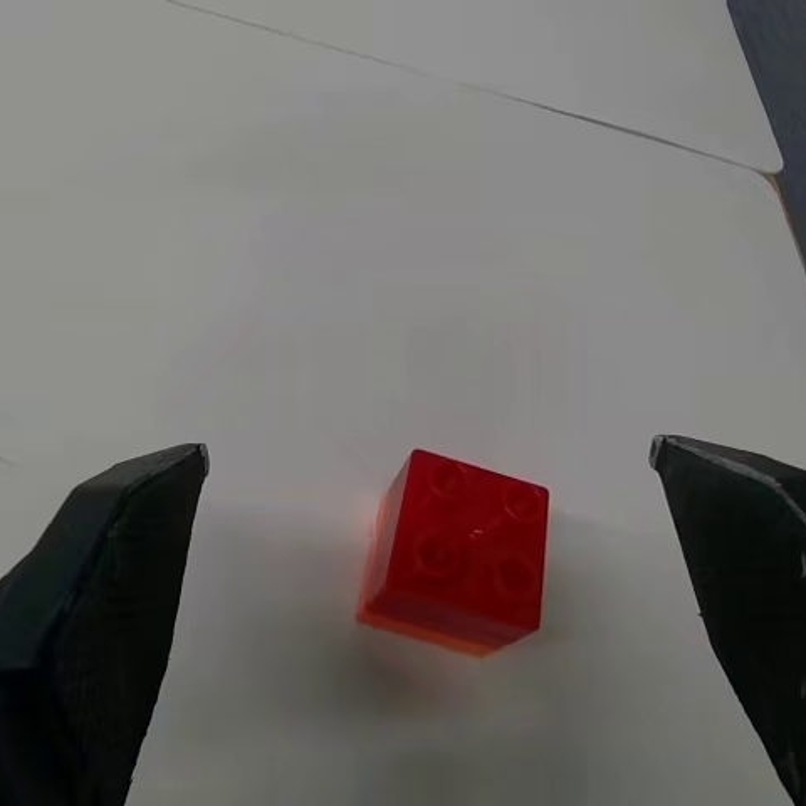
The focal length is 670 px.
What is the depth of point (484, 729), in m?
0.129
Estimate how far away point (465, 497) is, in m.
0.124
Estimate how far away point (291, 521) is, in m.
0.143
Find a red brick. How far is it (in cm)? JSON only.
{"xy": [455, 548], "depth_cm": 11.9}
